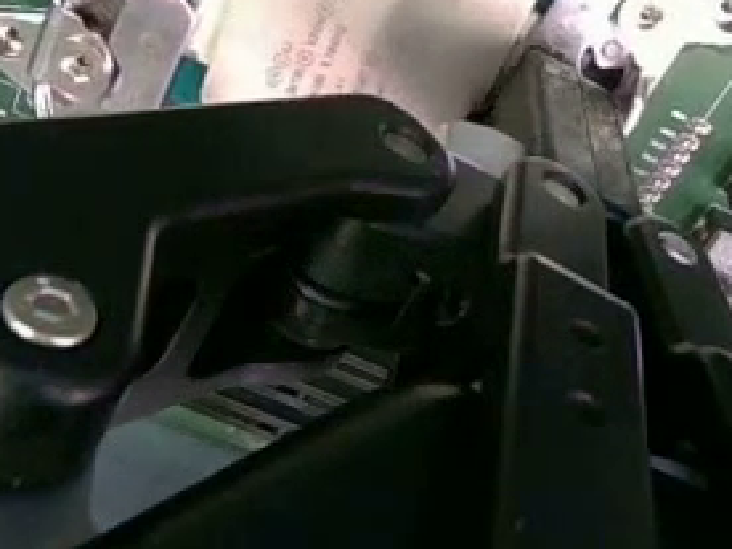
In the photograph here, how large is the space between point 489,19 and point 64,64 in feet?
0.210

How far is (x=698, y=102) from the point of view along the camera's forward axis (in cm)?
15.7

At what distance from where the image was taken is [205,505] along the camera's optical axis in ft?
0.239

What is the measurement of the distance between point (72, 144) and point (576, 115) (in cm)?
7.8

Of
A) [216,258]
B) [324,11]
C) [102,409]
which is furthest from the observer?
[324,11]

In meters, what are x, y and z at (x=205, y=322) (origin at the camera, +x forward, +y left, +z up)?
(0.106, 0.016, -0.005)

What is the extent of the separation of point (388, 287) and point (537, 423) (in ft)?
0.118

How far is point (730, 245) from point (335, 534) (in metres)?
0.109

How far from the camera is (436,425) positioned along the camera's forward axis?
87 mm

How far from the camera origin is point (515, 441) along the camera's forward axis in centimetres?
7.8

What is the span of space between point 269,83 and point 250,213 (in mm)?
63

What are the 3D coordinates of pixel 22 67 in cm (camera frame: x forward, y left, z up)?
(16.7, 5.3, 3.2)

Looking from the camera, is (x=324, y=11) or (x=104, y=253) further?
(x=324, y=11)

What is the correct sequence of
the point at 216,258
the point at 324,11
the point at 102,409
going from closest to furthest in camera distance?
the point at 102,409
the point at 216,258
the point at 324,11

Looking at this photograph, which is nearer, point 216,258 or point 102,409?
point 102,409

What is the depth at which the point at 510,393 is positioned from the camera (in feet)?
0.272

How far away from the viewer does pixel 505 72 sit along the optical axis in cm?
15.5

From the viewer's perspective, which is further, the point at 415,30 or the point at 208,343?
the point at 415,30

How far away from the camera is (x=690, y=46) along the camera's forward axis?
5.98 inches

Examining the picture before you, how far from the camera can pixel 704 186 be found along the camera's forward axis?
0.543 feet

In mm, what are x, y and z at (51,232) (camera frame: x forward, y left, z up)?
(83, 24, 3)

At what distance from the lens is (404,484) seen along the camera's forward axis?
0.081m
